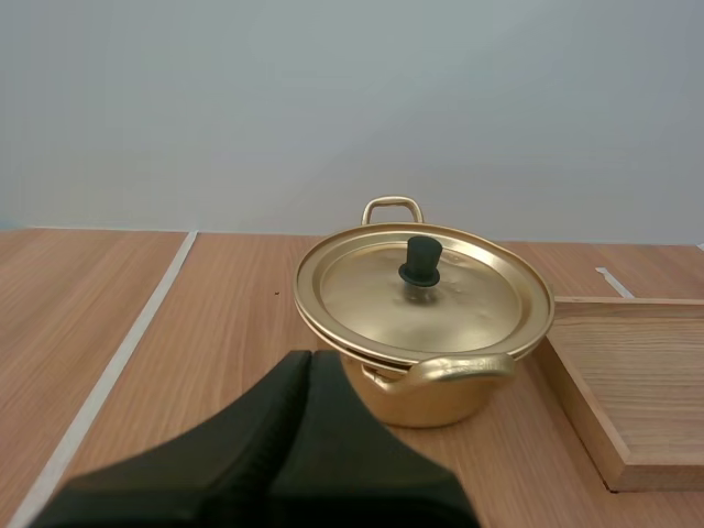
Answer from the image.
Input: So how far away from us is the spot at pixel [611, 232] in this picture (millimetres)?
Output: About 510 millimetres.
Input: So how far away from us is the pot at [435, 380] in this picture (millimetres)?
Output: About 198 millimetres.
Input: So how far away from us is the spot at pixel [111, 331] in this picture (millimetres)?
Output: About 339 millimetres.
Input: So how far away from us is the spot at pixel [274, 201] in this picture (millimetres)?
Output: About 471 millimetres.
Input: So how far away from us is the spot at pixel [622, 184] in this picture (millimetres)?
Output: About 477 millimetres.
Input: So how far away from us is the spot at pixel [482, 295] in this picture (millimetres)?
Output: About 278 millimetres.
